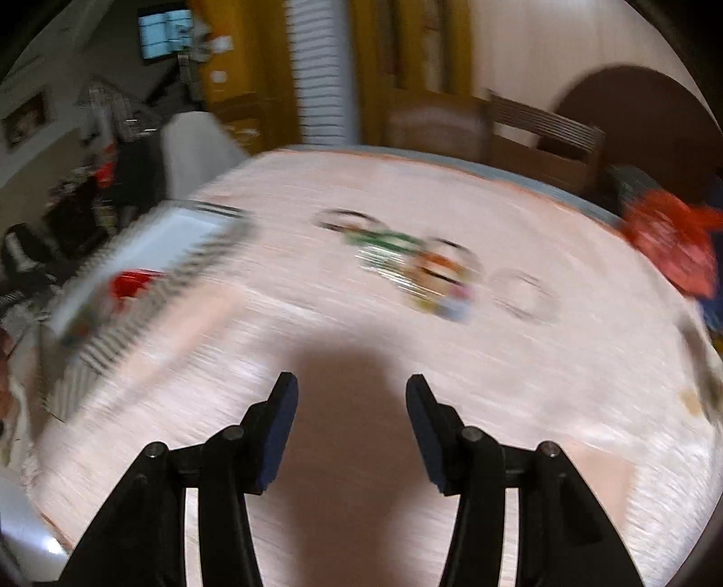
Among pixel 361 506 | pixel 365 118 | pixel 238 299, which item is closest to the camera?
pixel 361 506

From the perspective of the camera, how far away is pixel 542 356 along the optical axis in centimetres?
18.3

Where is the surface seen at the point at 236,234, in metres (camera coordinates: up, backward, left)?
(0.085, -0.291, 0.128)

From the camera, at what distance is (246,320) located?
9.16 inches

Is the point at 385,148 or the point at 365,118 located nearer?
the point at 385,148

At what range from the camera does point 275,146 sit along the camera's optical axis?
3.401 feet

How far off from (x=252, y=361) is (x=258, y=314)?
4.9 cm

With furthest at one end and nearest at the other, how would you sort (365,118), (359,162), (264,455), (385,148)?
(365,118) > (385,148) > (359,162) > (264,455)

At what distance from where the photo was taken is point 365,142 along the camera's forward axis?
0.97 m

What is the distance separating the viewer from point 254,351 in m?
0.21

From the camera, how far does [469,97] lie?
0.63 meters

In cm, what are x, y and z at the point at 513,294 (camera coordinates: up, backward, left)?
(1.4, -22.9, -15.5)

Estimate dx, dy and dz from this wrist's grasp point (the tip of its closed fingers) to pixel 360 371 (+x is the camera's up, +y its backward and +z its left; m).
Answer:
(-0.008, -0.064, -0.007)

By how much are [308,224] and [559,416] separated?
330 millimetres

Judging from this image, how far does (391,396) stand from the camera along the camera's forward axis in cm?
17.8

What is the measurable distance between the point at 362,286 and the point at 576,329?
21.2cm

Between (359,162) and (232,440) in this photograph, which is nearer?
(232,440)

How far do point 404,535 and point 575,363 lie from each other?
0.19 metres

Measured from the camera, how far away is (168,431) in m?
0.16

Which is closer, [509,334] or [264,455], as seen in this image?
[264,455]

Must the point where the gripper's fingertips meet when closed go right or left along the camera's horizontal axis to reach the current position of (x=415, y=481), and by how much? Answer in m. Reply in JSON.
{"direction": "right", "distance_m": 0.038}

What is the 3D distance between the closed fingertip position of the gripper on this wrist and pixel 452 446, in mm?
65

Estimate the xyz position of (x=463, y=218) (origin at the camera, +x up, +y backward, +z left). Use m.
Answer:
(0.116, -0.321, -0.147)

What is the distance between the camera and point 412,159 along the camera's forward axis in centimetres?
47.8

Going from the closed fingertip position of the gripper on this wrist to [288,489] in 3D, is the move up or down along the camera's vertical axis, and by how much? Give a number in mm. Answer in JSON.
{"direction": "down", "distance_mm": 73}

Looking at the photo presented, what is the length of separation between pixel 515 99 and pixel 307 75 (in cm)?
78.7

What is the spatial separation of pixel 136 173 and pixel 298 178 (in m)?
0.79
